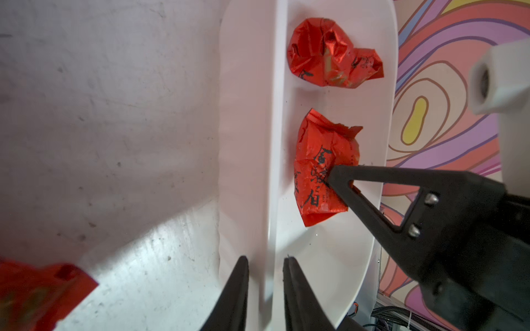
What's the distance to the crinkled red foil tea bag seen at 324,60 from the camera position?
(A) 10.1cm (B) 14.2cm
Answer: B
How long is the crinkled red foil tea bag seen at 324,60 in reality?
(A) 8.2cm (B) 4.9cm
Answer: A
